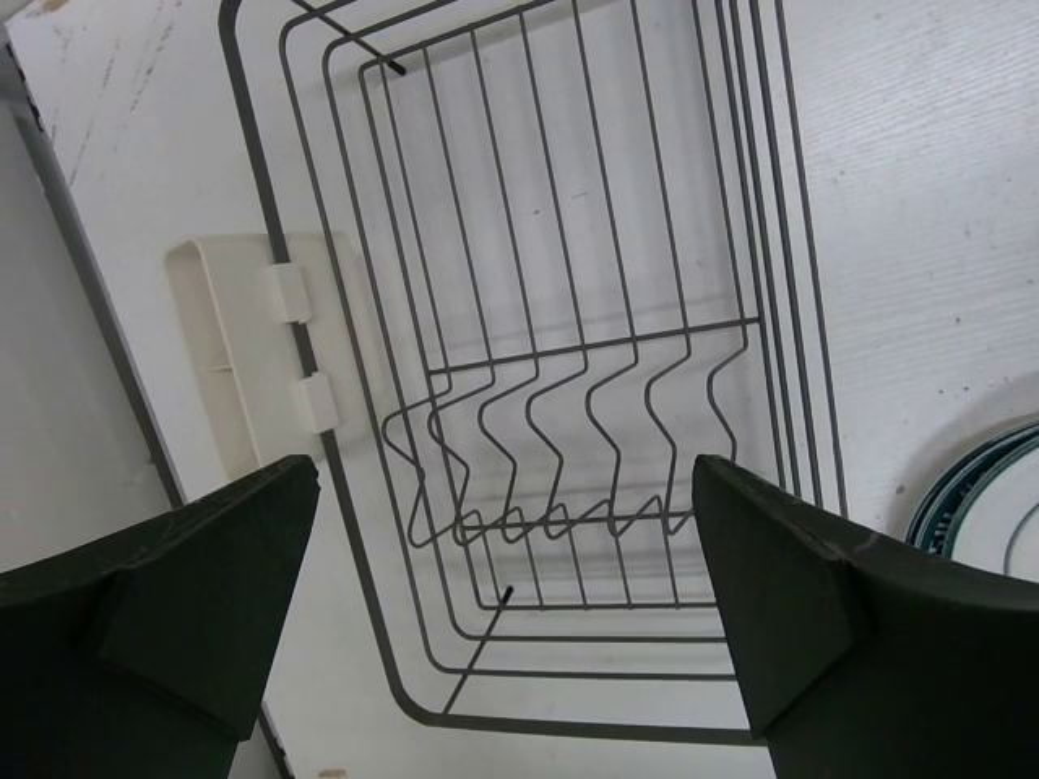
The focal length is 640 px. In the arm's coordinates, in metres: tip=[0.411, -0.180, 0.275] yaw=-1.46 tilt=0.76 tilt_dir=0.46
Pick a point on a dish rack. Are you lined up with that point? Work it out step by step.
Dish rack: at (564, 187)
Where the gripper would land if lowered straight down: (643, 352)
Gap right in the picture ≈ -0.049 m
Gap up in the picture ≈ 0.098 m
Picture right, in the arm's axes = (cos(yaw), sin(yaw)) = (cos(-1.46), sin(-1.46)) = (0.111, -0.994)
Picture up, in the arm's axes = (-sin(yaw), cos(yaw)) = (0.994, 0.111)
Move = gap right * picture right + gap up * picture up = -0.049 * (0.111, -0.994) + 0.098 * (0.994, 0.111) = (0.092, 0.060) m
Goal = tip + move = (0.411, -0.180) + (0.092, 0.060) = (0.503, -0.120) m
Distance to move = sqrt(0.092^2 + 0.060^2) = 0.110 m
Lined up (within 0.02 m)? 0.110 >= 0.02, so no
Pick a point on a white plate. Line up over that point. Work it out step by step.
White plate: at (994, 531)
Where the gripper would land if lowered straight down: (643, 352)
Gap right in the picture ≈ 0.192 m
Gap up in the picture ≈ -0.092 m
Picture right, in the arm's axes = (cos(yaw), sin(yaw)) = (cos(-1.46), sin(-1.46)) = (0.111, -0.994)
Picture up, in the arm's axes = (-sin(yaw), cos(yaw)) = (0.994, 0.111)
Move = gap right * picture right + gap up * picture up = 0.192 * (0.111, -0.994) + (-0.092) * (0.994, 0.111) = (-0.070, -0.201) m
Goal = tip + move = (0.411, -0.180) + (-0.070, -0.201) = (0.341, -0.381) m
Distance to move = sqrt((-0.070)^2 + (-0.201)^2) = 0.213 m
Lined up before moving (within 0.02 m)? 0.213 >= 0.02, so no
